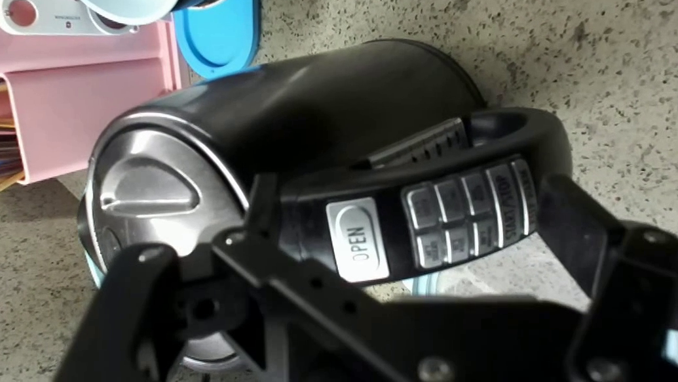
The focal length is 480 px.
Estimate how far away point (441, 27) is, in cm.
36.2
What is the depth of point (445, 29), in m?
0.361
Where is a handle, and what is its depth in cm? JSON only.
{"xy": [32, 13], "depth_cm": 39.4}
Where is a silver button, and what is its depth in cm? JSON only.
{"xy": [500, 179], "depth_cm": 17.9}
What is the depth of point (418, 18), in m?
0.370
